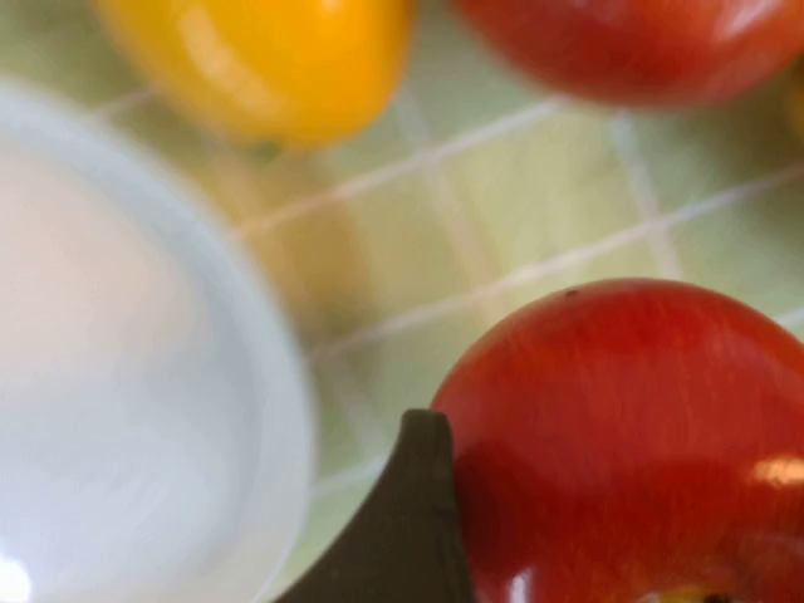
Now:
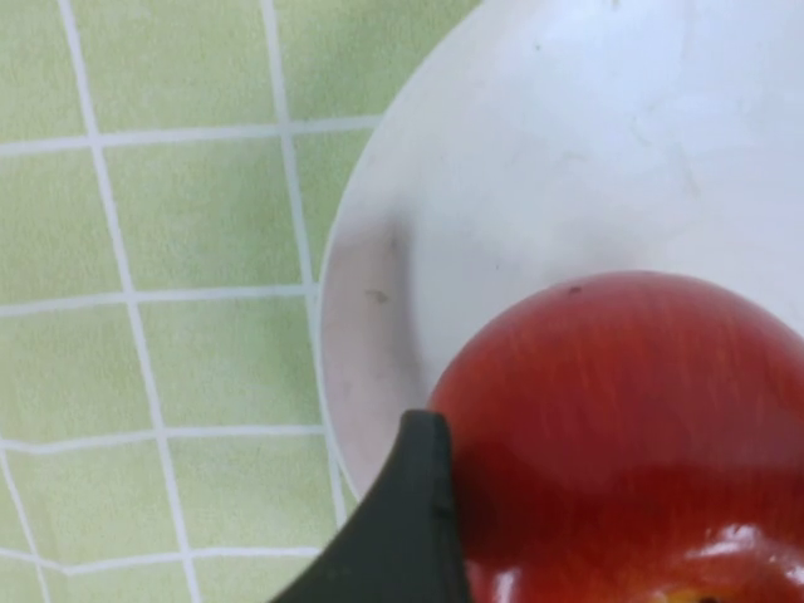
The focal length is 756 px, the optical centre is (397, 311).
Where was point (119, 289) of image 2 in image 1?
out of view
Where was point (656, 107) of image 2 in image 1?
out of view
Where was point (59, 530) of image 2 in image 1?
out of view
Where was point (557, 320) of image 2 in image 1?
moved
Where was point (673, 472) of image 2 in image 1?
moved
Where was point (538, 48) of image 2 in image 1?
out of view
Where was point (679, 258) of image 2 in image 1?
out of view
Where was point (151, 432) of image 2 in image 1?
out of view
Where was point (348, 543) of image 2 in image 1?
on the gripper
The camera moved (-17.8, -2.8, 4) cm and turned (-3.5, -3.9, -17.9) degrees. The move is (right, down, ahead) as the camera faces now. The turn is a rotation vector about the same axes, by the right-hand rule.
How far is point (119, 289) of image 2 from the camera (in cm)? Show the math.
Same point in image 1: out of view, so can't triangulate
Estimated depth ≈ 20.2 cm
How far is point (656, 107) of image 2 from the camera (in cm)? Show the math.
Same point in image 1: out of view, so can't triangulate
Estimated depth ≈ 16.3 cm
